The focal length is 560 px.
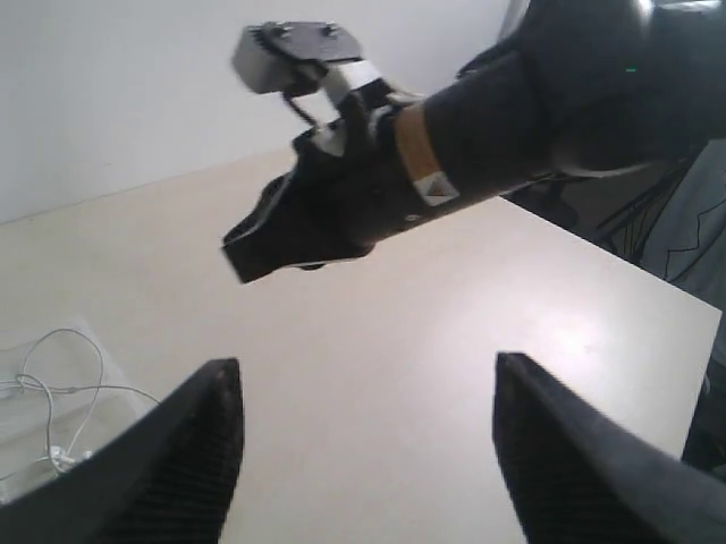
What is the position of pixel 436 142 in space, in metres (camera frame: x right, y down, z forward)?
(0.034, -0.047, 0.254)

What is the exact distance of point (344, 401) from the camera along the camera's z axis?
53.4 cm

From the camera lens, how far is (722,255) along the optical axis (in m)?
1.770

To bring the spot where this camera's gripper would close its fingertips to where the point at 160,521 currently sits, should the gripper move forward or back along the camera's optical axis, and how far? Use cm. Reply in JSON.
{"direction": "back", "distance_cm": 4.4}

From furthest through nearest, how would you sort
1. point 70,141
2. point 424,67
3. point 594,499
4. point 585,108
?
point 424,67
point 70,141
point 585,108
point 594,499

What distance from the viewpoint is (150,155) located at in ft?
2.465

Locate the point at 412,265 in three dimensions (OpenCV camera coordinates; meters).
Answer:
(0.070, 0.026, 0.755)

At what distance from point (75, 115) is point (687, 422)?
76.5 centimetres

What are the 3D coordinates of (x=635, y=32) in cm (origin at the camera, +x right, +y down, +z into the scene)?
(9.8, -7.7, 20.2)

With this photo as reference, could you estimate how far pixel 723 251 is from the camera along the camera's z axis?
176.0cm

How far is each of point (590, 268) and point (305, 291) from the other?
472 mm

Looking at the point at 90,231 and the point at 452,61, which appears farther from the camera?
the point at 452,61

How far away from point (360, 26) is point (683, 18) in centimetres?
81.6

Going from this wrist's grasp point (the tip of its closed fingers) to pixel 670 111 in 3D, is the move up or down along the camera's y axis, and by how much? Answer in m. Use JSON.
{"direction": "up", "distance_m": 0.081}

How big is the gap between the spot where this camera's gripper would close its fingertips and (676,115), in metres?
0.162

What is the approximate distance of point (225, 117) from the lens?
32.24 inches

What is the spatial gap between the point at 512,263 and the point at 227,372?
759mm

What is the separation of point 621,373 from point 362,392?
0.328 meters

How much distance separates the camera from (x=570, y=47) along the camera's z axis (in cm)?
21.5

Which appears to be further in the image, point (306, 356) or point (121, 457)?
point (306, 356)

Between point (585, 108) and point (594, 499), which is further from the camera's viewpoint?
point (585, 108)

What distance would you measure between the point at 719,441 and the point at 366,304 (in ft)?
4.732

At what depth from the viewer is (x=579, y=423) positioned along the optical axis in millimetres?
86

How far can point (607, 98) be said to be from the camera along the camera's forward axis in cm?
21.0

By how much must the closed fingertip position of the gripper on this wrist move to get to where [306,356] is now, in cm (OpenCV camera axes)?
(-5.7, 8.1, 45.3)

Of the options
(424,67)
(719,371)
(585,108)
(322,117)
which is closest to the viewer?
(585,108)

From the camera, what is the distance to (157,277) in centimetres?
62.2
